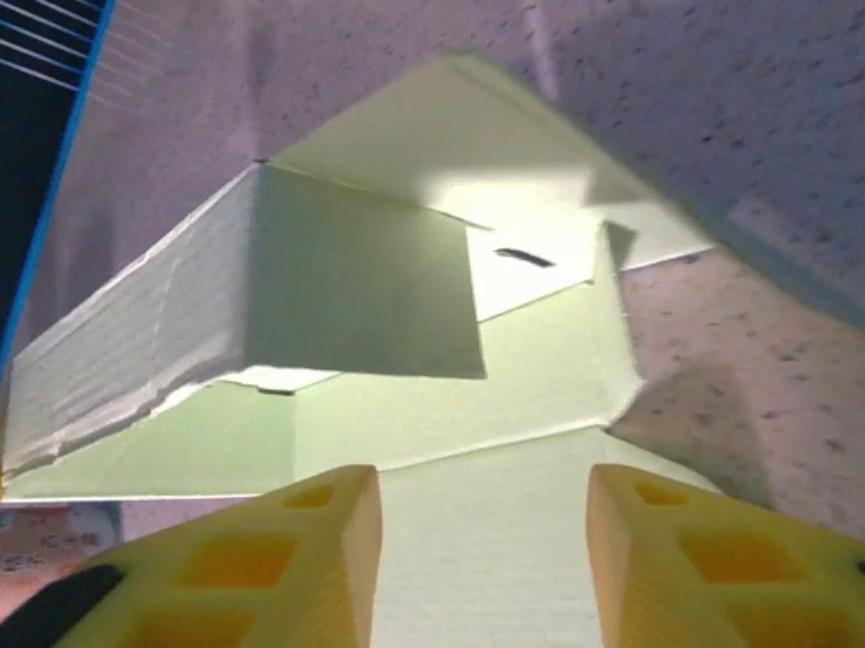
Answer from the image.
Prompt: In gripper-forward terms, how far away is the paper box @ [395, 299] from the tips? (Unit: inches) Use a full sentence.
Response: Counting only the direction the gripper points, the paper box @ [395, 299] is ahead of the jaw tips by 1.2 inches.

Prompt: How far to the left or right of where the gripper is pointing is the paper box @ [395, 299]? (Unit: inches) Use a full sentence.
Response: For the fingers to line up with the paper box @ [395, 299], the hand should shift 0.6 inches left.

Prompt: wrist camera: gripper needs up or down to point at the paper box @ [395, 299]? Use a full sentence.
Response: In the camera picture, the vertical way to aim at the paper box @ [395, 299] is up.

